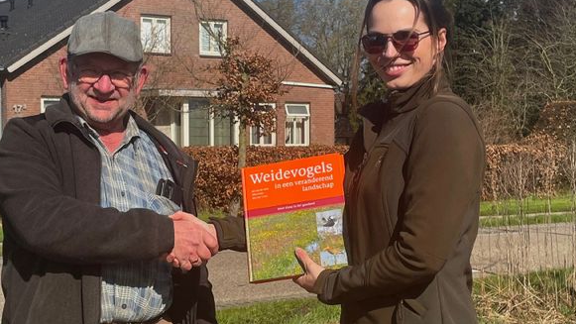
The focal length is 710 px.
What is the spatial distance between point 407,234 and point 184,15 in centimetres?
2324

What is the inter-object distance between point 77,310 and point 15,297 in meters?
0.21

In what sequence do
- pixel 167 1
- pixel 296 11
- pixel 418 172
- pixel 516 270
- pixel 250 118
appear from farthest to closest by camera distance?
pixel 296 11
pixel 167 1
pixel 250 118
pixel 516 270
pixel 418 172

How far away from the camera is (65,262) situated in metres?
2.28

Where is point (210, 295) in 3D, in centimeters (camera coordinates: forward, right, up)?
(313, -34, -59)

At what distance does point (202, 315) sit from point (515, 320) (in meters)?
4.02

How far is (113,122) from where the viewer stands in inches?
107

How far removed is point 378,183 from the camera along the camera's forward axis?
7.28 feet

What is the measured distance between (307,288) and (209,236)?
438mm

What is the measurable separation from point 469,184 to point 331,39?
45.4 meters

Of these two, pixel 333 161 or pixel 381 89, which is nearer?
pixel 333 161

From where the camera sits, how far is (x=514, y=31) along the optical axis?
32.2 meters

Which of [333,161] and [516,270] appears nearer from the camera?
[333,161]

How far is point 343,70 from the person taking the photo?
143 ft

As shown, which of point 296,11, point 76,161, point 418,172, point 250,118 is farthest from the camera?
point 296,11

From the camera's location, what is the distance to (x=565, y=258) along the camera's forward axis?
6766 mm

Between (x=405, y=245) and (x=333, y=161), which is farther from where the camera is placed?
(x=333, y=161)

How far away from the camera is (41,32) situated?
23782 mm

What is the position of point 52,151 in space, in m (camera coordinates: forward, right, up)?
(2.44, -0.82, 0.04)

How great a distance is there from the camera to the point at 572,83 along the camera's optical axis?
77.3ft

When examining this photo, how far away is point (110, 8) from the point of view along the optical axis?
2294cm

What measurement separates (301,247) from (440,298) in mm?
579

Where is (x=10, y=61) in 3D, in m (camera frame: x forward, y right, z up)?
(21.02, -8.37, 3.02)
